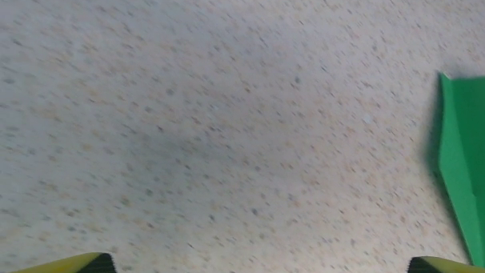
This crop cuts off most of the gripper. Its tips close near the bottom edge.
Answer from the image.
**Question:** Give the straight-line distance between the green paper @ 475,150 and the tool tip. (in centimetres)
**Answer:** I estimate 24.8 centimetres.

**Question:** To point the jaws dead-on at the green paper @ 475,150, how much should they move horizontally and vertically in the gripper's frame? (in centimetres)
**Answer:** You'd move 17.9 centimetres right and 4.0 centimetres down.

